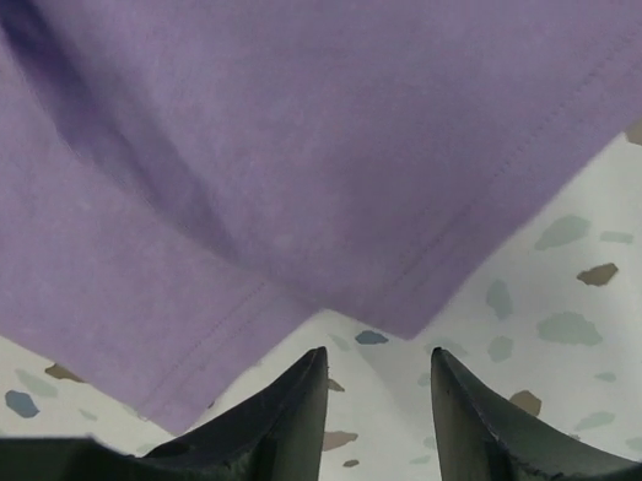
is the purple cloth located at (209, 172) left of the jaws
Yes.
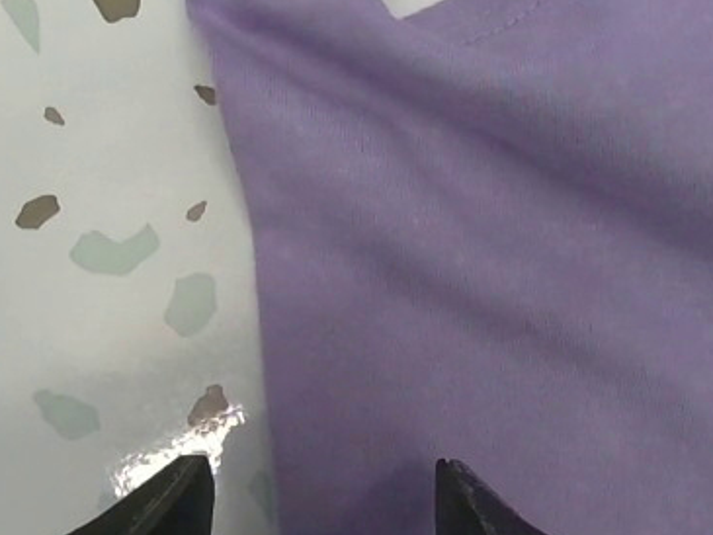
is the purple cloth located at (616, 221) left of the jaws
No.
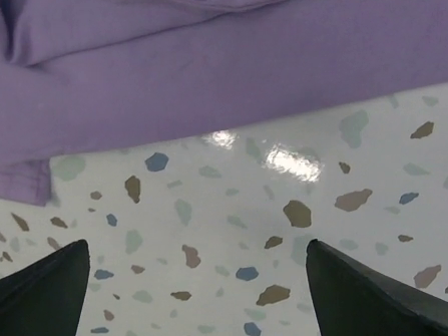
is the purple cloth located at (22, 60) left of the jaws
Yes.
